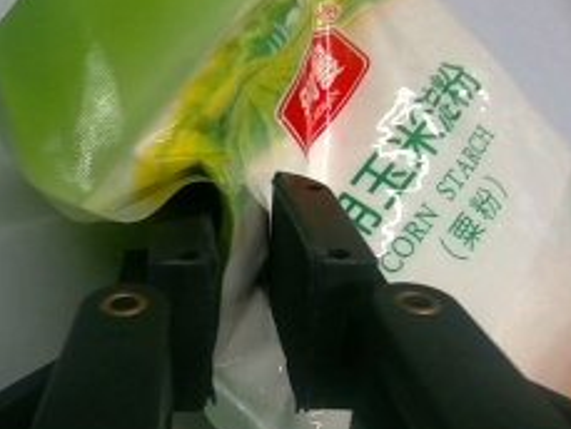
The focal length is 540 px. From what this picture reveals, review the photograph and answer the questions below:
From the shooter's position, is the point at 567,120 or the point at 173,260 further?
the point at 567,120

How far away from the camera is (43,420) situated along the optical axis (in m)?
0.05

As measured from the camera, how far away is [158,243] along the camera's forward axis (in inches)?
3.26

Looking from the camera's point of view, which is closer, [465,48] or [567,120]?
[465,48]

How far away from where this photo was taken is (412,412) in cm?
6.3

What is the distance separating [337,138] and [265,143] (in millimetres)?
17

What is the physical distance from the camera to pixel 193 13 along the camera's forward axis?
0.10 m

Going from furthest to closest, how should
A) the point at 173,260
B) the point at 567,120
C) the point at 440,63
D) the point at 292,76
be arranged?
the point at 567,120 > the point at 440,63 > the point at 292,76 > the point at 173,260

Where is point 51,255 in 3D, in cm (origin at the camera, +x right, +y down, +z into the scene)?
(-4.8, 0.8, 10.6)

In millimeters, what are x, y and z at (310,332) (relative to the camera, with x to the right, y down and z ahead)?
(3, 17, 79)

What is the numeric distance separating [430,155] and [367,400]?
0.214 feet

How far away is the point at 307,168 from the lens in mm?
109

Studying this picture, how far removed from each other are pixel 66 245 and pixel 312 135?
0.06m

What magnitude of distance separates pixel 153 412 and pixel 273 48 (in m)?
0.08

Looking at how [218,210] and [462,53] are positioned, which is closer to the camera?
[218,210]

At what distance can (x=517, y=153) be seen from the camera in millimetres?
144

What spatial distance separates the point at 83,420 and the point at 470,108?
0.12 m

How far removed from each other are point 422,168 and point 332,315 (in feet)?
0.18

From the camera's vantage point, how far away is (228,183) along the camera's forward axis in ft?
0.31

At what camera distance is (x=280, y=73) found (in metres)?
0.11

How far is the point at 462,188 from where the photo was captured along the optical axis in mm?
127

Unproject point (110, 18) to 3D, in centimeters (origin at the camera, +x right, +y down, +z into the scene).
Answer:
(-3.0, -3.4, 9.1)

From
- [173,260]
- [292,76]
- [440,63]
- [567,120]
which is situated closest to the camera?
[173,260]
